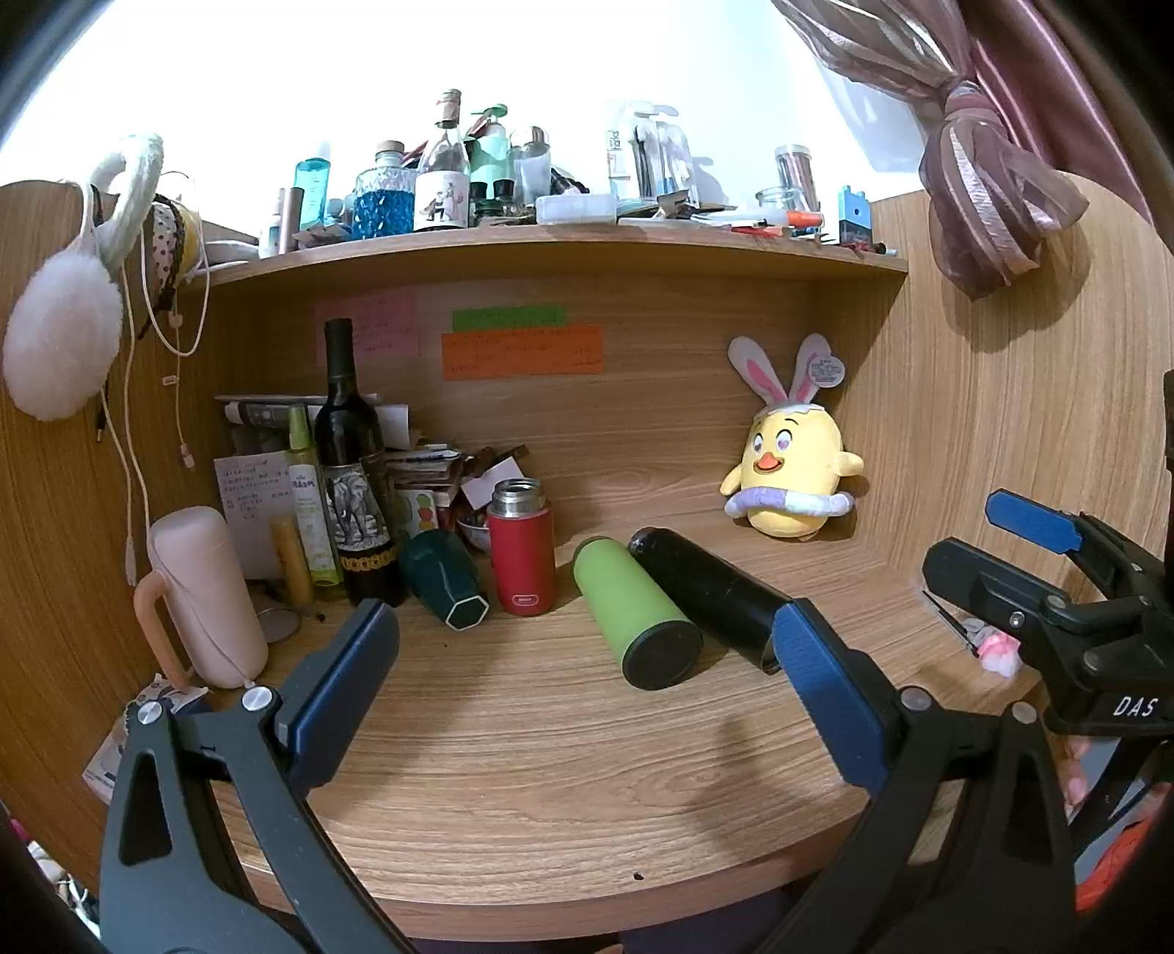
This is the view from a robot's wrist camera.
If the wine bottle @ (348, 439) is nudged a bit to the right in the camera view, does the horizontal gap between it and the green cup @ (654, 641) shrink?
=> Yes.
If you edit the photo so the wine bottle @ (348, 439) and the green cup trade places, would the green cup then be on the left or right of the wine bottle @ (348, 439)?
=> Left.
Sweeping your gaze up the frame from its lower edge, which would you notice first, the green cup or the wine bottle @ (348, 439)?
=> The green cup.
